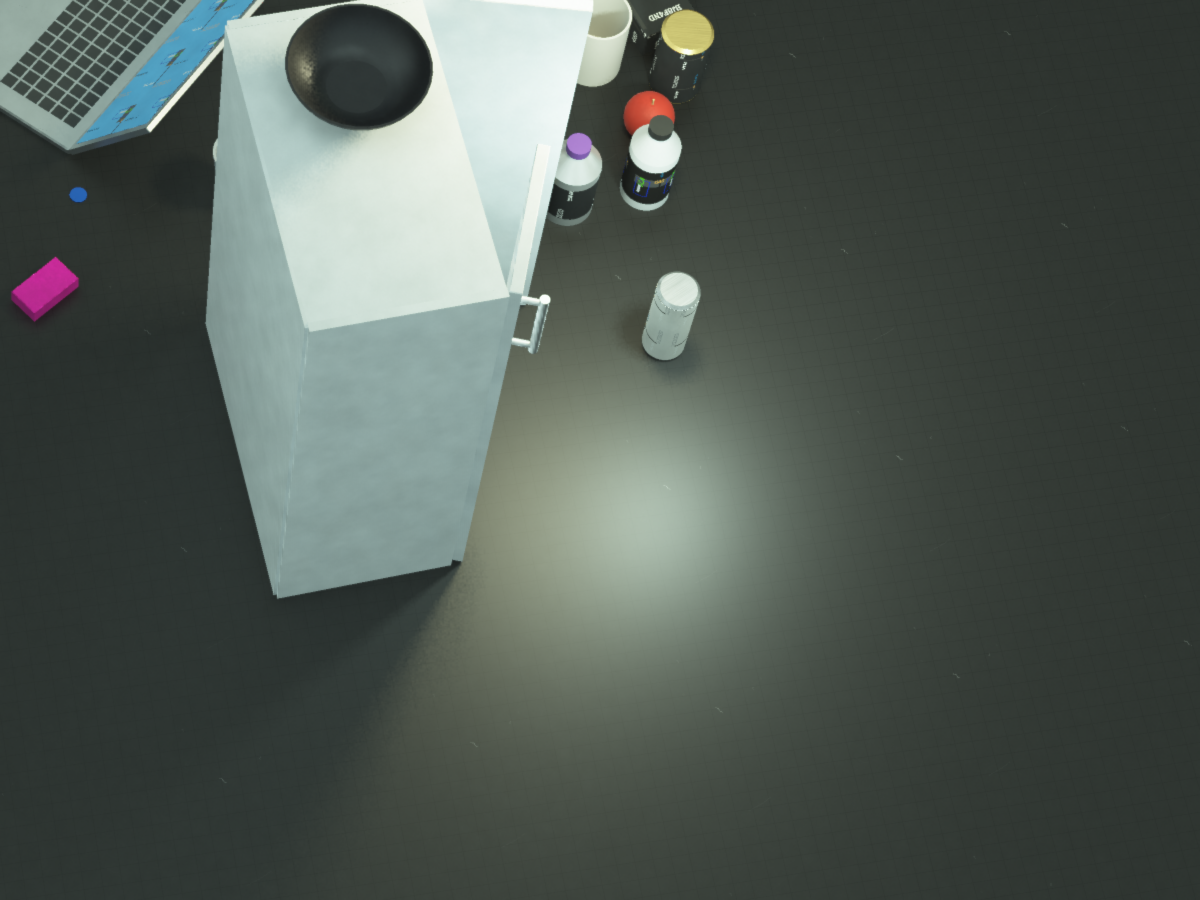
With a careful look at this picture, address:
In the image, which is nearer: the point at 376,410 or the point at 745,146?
the point at 376,410

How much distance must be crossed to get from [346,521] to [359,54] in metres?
0.57

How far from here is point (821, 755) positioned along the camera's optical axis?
163.60 inches

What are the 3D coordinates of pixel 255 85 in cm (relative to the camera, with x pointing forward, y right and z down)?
(370.4, -35.6, -37.7)

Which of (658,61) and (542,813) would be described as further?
(658,61)

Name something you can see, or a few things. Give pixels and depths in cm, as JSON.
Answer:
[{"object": "can", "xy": [671, 315], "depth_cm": 426.0}]

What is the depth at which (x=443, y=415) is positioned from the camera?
383.7 centimetres

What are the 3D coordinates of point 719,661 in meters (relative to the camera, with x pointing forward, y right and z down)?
(4.192, 0.140, 0.247)

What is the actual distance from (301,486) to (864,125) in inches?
40.69

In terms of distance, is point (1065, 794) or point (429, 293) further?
point (1065, 794)

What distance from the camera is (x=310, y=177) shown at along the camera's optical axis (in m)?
3.66

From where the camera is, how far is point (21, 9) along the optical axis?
4456 millimetres

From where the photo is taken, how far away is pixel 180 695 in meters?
4.09

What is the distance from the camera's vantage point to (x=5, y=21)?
4.45 m

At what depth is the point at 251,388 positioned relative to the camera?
402.7 cm

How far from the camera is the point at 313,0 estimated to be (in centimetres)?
453.2

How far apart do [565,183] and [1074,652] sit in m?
0.83

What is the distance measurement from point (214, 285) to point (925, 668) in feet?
3.10
